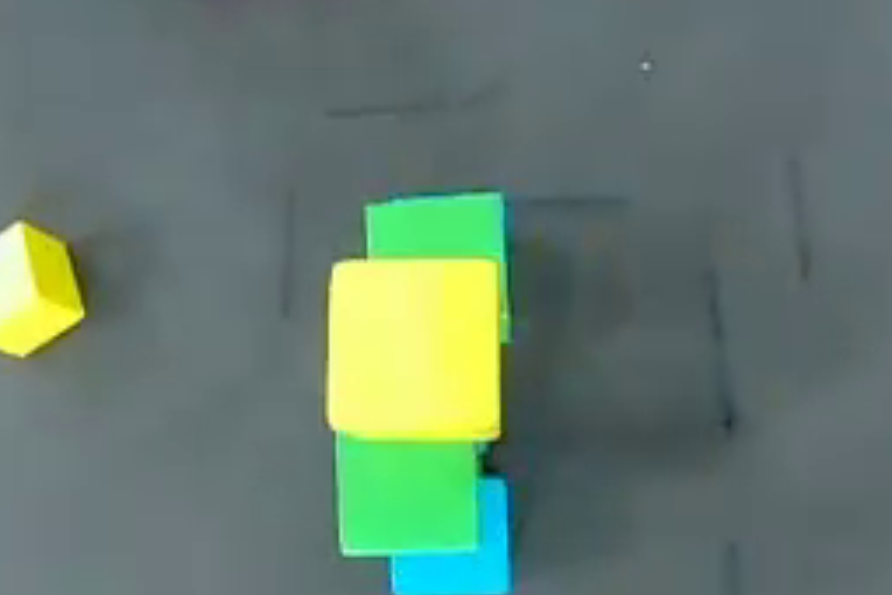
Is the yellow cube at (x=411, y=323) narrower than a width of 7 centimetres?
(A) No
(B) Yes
B
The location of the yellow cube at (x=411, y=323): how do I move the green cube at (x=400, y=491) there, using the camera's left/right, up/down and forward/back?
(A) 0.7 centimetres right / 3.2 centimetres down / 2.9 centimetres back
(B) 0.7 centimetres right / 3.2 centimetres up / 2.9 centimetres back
B
